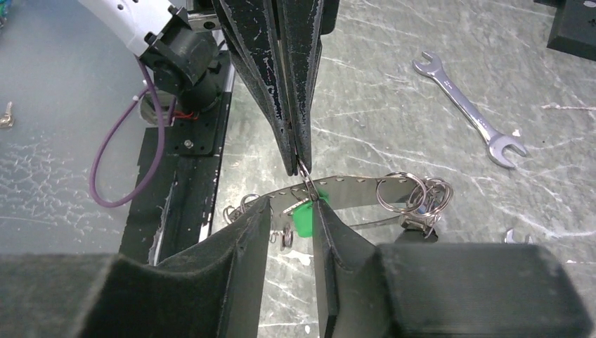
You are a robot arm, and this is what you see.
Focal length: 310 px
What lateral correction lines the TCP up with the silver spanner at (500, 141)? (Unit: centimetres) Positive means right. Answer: +28.5
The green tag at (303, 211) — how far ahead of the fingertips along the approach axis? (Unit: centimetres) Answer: 0.8
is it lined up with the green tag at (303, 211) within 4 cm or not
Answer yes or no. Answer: Yes
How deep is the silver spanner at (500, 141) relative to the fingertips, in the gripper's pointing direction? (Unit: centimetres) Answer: 22.6
